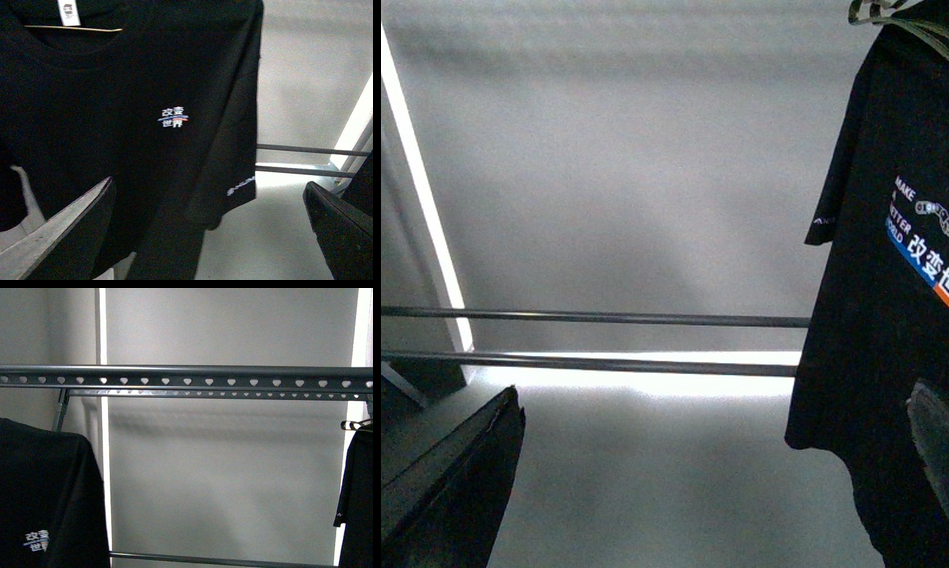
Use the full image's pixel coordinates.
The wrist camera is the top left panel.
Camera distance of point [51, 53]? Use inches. about 10.2 in
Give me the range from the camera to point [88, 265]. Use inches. about 3.2 in
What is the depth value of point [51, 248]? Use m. about 0.062 m
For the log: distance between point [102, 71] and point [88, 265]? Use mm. about 247 mm
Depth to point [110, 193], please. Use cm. about 9.4 cm
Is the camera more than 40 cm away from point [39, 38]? no
